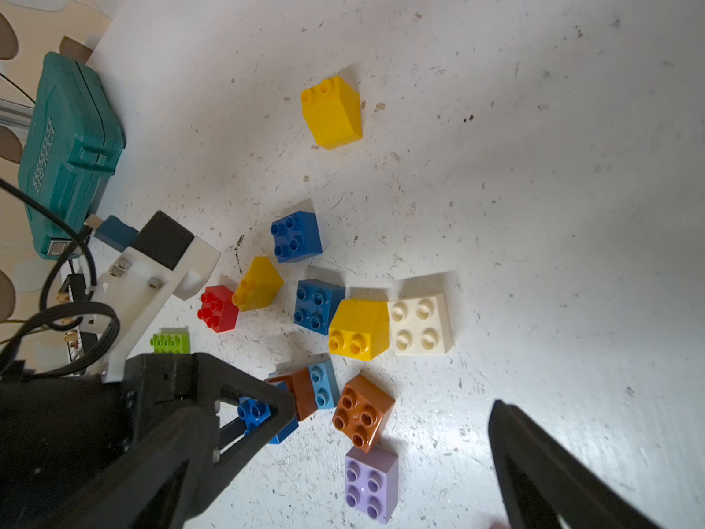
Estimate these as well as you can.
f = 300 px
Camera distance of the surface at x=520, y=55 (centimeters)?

Around 17.0 cm.

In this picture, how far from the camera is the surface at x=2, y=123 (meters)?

0.543 m or so.

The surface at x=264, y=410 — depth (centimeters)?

The depth is 20.1 cm.

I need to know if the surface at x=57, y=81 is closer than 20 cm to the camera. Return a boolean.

false

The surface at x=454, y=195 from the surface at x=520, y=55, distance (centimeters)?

It's about 7.9 cm.

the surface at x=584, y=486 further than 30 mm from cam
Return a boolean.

true

